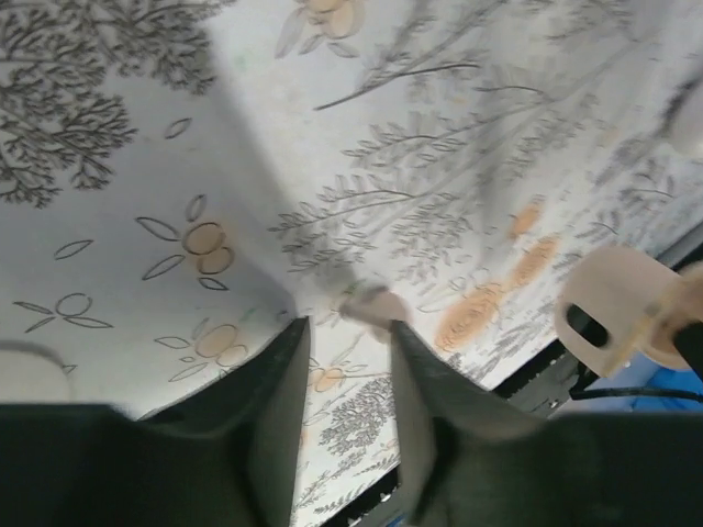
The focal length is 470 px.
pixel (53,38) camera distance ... 7 centimetres.
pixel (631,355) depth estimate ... 16 centimetres.
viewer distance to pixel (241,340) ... 14 centimetres.
